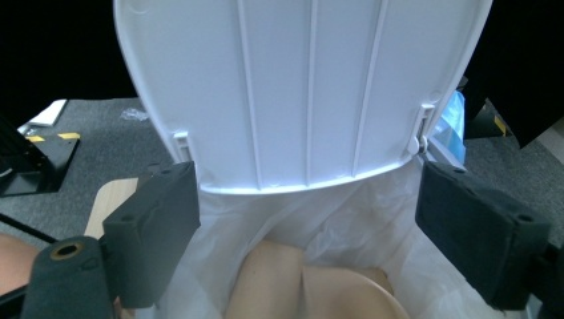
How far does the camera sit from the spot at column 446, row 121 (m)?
~0.193 m
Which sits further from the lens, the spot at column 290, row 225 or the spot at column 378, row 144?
The spot at column 290, row 225
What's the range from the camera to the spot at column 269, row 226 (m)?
~0.272 m
